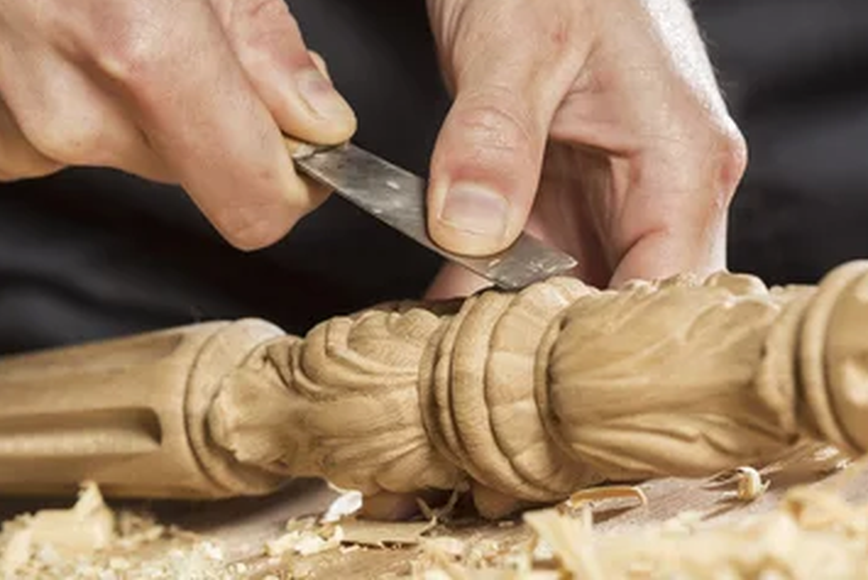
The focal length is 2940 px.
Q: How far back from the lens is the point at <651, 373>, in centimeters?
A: roughly 60.6 centimeters
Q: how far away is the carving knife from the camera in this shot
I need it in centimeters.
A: roughly 67.1 centimeters
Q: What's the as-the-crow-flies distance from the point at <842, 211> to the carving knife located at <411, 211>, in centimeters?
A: roughly 24.1 centimeters
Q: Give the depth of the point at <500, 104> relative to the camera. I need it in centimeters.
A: roughly 66.9 centimeters
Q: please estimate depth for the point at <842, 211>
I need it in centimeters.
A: roughly 87.2 centimeters
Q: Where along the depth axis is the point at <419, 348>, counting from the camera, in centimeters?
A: roughly 64.5 centimeters
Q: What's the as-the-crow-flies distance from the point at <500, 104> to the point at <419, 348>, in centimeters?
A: roughly 6.1 centimeters
